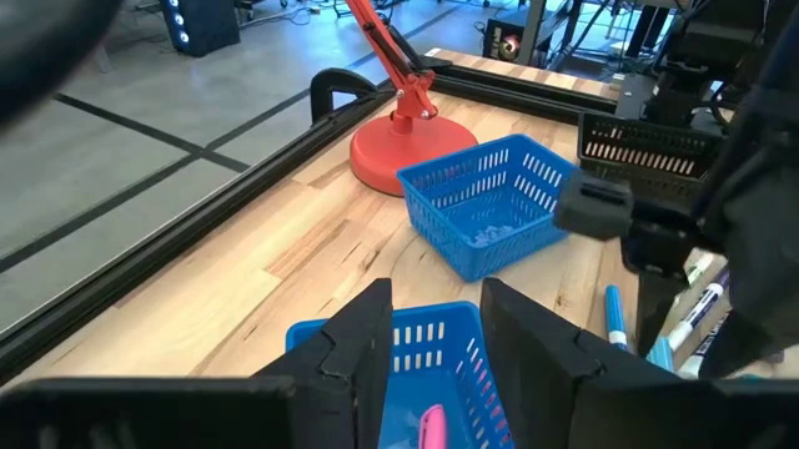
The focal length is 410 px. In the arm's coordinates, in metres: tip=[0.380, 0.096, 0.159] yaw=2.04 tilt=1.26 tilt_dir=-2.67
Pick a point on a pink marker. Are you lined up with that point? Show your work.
Pink marker: pixel (433, 419)
Where the gripper would land if lowered straight down: below the image
Error right in the image ≈ 0.007 m
Error up in the image ≈ 0.044 m
Image right, in the arm's axes = (cos(yaw), sin(yaw)) = (cos(2.04), sin(2.04)) = (-0.452, 0.892)
Image up, in the arm's axes = (-sin(yaw), cos(yaw)) = (-0.892, -0.452)
Move = error right × image right + error up × image up = 0.007 × (-0.452, 0.892) + 0.044 × (-0.892, -0.452) = (-0.042, -0.014) m
Goal = tip + move = (0.380, 0.096) + (-0.042, -0.014) = (0.338, 0.082) m
Length of the move = √((-0.042)² + (-0.014)²) = 0.044 m
Lined up (within 0.02 m)? 0.044 ≥ 0.02, so no
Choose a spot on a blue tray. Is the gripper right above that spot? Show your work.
Blue tray: pixel (481, 192)
Where the gripper would land if lowered straight down: below the image
Error right in the image ≈ 0.068 m
Error up in the image ≈ 0.278 m
Image right, in the arm's axes = (cos(yaw), sin(yaw)) = (cos(2.04), sin(2.04)) = (-0.452, 0.892)
Image up, in the arm's axes = (-sin(yaw), cos(yaw)) = (-0.892, -0.452)
Move = error right × image right + error up × image up = 0.068 × (-0.452, 0.892) + 0.278 × (-0.892, -0.452) = (-0.279, -0.065) m
Goal = tip + move = (0.380, 0.096) + (-0.279, -0.065) = (0.101, 0.031) m
Length of the move = √((-0.279)² + (-0.065)²) = 0.286 m
Lined up (within 0.02 m)? 0.286 ≥ 0.02, so no
